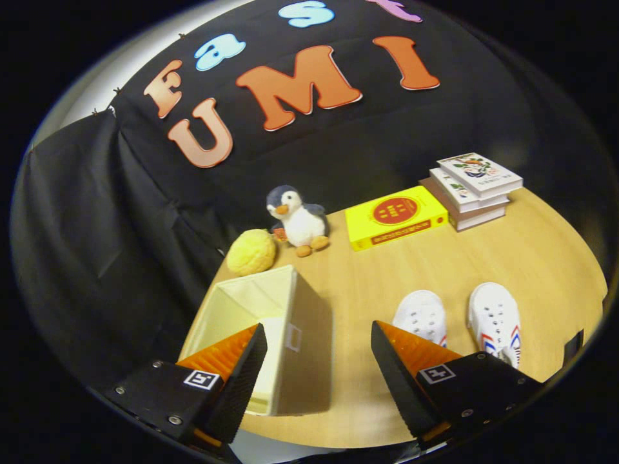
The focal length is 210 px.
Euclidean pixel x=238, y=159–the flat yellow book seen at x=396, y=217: 64.7 cm
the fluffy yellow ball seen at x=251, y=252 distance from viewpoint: 59.1 cm
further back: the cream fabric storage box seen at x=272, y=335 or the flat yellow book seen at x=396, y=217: the flat yellow book
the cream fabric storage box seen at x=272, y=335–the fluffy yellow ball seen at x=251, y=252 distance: 28.3 cm
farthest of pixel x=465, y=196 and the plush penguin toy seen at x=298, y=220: the plush penguin toy seen at x=298, y=220
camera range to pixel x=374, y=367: 25.4 cm
